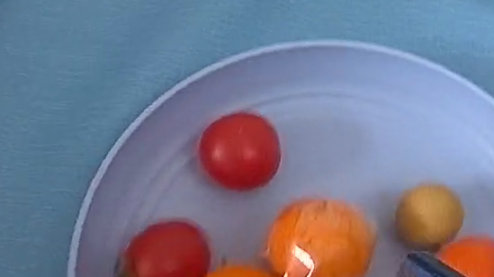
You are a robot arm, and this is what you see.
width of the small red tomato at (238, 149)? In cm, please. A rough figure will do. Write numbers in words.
Three centimetres.
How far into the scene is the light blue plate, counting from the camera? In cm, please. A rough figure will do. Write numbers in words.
Twenty-seven centimetres.
